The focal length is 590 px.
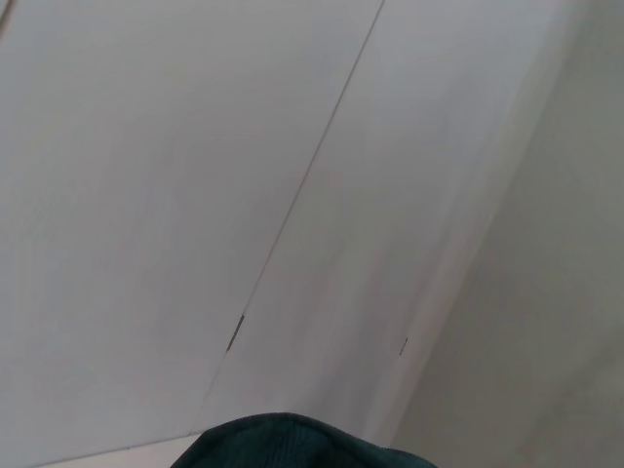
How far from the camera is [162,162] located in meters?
0.446

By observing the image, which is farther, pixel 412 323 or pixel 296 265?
pixel 412 323

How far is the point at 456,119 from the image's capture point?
992 millimetres

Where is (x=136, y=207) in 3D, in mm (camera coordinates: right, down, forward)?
(-125, -22, 441)

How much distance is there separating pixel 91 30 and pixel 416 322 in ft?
3.462

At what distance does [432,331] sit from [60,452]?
112.3 cm

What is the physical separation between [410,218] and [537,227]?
0.714 metres

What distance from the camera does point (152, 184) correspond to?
1.467 feet

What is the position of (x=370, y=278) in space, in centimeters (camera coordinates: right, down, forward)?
(10.3, 6.6, 93.4)

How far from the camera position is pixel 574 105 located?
1590 millimetres

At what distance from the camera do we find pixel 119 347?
48.6 centimetres

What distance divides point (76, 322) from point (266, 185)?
22.4cm

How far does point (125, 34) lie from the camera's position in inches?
14.85

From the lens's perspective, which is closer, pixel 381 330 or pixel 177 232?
pixel 177 232

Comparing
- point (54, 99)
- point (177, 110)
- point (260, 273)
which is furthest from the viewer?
point (260, 273)

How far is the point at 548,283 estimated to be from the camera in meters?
1.521

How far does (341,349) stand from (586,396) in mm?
808

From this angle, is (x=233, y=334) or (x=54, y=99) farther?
(x=233, y=334)

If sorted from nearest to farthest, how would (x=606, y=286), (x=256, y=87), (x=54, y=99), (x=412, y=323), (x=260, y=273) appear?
(x=54, y=99) < (x=256, y=87) < (x=260, y=273) < (x=412, y=323) < (x=606, y=286)

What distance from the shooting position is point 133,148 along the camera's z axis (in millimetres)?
418

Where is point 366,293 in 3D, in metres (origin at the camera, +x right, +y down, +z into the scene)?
(0.096, 0.091, 0.944)

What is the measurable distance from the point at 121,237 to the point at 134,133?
3.11 inches

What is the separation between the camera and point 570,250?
4.981 ft
